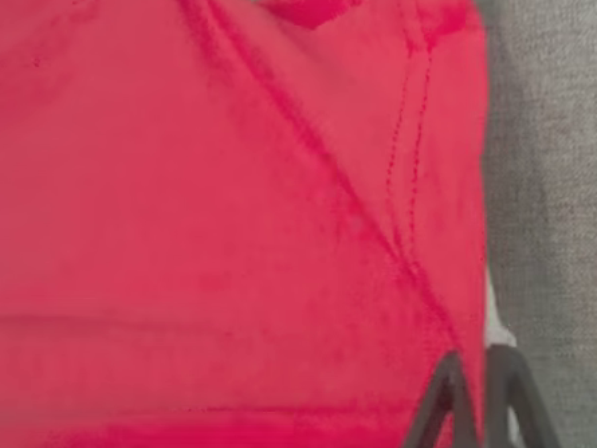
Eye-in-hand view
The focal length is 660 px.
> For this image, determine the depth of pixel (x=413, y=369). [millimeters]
145mm
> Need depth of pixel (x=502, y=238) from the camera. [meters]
0.146m
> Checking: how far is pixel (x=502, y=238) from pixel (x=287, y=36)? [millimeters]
73mm
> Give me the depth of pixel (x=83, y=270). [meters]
0.207m
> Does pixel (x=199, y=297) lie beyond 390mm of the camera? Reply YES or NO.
NO
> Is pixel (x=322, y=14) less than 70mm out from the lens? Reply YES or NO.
NO
